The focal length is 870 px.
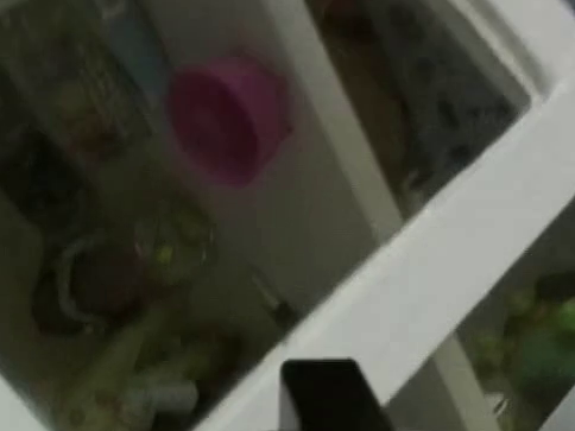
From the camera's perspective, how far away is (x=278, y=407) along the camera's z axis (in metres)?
0.173

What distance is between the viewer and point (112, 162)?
0.509 meters

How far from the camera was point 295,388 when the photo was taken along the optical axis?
0.154 m

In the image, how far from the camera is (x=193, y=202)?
0.505m

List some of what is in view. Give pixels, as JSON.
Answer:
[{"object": "white upright bar", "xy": [471, 223]}, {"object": "pink cup", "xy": [231, 119]}]

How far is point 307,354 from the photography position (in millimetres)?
191
